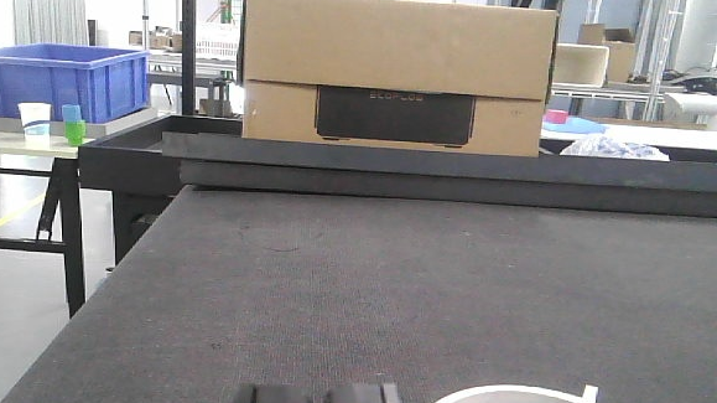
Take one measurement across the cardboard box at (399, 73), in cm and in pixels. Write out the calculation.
True size ≈ 45.8 cm
Edges: (239, 63), (548, 84)
Apparent size = √((548 − 239)² + (84 − 63)²) = 310 px
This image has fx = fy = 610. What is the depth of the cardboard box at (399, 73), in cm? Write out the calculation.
Distance = focal length × true size / apparent size = 610 × 45.8 / 310 = 90.1 cm
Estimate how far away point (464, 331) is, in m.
0.513
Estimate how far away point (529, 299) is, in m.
0.587
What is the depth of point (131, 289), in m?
0.564
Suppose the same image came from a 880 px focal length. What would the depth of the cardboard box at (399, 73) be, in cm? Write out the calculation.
Distance = focal length × true size / apparent size = 880 × 45.8 / 310 = 130.0 cm
